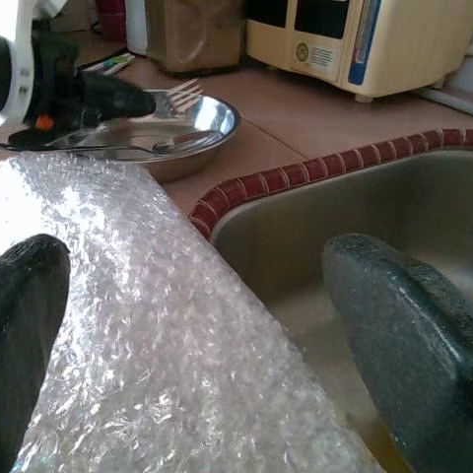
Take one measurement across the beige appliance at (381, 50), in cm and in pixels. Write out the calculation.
Actual size ≈ 23.8 cm
Endpoints: (247, 50), (465, 50)
Apparent size = 465 − 247 = 218 px
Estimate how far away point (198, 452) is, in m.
0.102
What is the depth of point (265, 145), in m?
0.343
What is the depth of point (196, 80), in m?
0.505
